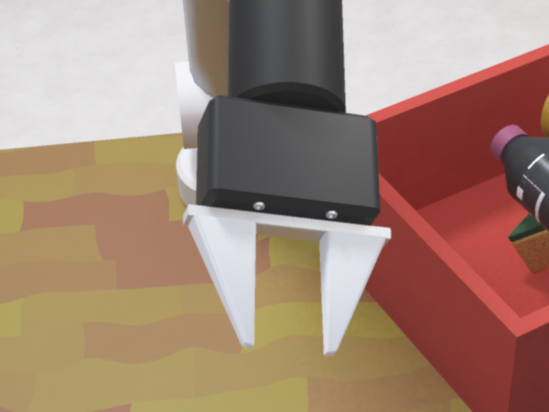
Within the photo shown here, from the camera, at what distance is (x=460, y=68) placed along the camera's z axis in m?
2.430

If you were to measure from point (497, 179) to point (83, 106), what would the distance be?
1.297m

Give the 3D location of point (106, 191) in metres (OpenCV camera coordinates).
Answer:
(-0.152, -0.013, 1.232)

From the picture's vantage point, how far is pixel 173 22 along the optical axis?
2.572m

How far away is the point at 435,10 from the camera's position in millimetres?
2568

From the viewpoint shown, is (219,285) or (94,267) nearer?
(219,285)

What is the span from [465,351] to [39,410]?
12.95 inches

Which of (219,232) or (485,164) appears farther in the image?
(485,164)

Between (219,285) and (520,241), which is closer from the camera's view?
(219,285)

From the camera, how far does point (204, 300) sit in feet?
3.690

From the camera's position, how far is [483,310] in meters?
0.951

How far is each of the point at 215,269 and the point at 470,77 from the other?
591 mm

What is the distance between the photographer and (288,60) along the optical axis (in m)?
0.628

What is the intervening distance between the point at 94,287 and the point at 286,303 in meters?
0.164

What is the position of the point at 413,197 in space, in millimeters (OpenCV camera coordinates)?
(120, -7, 1180)

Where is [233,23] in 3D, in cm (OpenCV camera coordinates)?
(-2.0, -8.8, 65.6)

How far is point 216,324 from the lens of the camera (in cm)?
110.4

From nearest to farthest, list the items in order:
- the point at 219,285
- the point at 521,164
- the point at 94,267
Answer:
the point at 219,285, the point at 521,164, the point at 94,267

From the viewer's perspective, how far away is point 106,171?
1253 millimetres

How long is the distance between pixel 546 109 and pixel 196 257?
0.319 meters

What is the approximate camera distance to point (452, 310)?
99.5cm

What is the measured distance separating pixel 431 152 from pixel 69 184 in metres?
0.333

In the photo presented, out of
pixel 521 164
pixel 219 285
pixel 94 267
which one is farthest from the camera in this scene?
pixel 94 267
